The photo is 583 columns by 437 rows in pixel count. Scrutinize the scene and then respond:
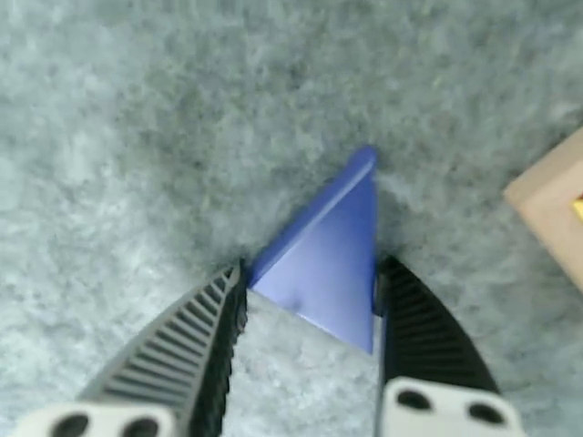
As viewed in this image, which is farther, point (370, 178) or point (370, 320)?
point (370, 320)

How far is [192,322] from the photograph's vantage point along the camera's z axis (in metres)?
0.096

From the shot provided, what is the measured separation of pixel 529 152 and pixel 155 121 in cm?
9.3

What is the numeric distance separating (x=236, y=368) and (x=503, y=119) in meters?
0.107

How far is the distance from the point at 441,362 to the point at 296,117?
0.203 ft

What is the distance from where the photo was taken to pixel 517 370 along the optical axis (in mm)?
149

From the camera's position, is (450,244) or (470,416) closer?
(470,416)

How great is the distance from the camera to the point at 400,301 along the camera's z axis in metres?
0.104

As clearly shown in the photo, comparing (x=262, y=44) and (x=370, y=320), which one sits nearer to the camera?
(x=262, y=44)

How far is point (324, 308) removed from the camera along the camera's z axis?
119 mm

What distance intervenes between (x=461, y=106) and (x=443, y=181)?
0.064 ft

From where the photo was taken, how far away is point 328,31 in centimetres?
8.7

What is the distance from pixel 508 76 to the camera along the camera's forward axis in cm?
9.5

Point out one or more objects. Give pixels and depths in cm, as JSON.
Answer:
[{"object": "dark blue triangle", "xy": [332, 256], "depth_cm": 11.1}]

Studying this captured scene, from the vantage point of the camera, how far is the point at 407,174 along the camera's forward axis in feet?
0.346

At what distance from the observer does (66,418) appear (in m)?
0.069

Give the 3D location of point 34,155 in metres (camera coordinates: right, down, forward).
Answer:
(-0.059, -0.015, 0.095)

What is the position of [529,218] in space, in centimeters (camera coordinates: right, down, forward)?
(6.1, 0.0, 10.5)
